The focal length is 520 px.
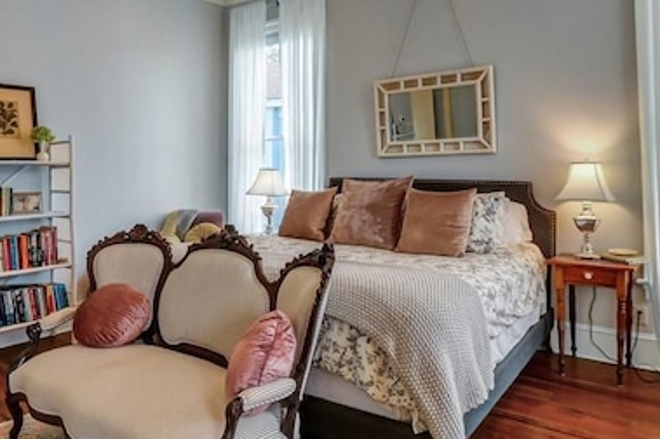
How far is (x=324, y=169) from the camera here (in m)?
4.93

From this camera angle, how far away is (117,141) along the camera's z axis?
15.4 ft

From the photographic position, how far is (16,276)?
13.1ft

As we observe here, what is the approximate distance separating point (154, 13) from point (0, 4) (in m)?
1.39

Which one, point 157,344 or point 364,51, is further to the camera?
point 364,51

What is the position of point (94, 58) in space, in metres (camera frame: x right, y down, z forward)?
(-2.05, -1.41, 4.42)

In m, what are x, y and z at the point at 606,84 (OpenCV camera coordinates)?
(1.89, -0.93, 3.55)

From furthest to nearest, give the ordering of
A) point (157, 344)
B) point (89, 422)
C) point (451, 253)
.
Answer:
point (451, 253) → point (157, 344) → point (89, 422)

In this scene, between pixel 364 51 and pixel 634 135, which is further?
pixel 364 51

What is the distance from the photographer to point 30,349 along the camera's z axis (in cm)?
247

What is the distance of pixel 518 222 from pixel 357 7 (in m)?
2.37

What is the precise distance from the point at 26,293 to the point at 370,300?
2.98m

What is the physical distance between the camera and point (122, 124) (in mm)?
4703

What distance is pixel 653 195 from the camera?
3381 millimetres

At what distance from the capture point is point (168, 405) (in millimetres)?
1917

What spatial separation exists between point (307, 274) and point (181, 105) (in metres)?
3.66

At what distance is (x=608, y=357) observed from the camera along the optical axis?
12.1ft

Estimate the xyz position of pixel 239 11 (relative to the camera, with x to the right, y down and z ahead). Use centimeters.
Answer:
(-96, -221, 536)

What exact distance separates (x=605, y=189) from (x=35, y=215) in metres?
3.99

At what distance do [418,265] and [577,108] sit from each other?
1764mm

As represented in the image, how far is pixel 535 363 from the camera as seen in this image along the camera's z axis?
3.72m

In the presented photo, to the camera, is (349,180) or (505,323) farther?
(349,180)

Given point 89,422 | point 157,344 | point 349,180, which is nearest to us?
point 89,422
